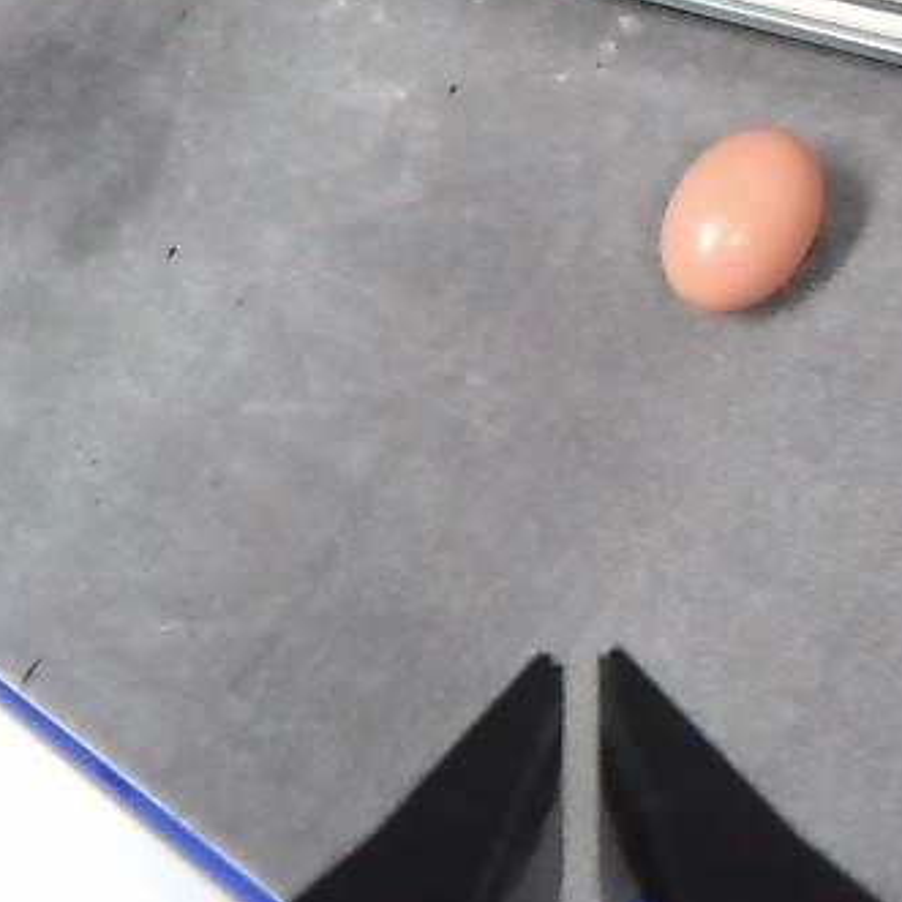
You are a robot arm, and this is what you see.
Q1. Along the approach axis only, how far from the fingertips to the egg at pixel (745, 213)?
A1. Around 9.4 in forward.

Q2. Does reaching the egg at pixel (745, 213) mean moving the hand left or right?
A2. Right for the egg at pixel (745, 213).

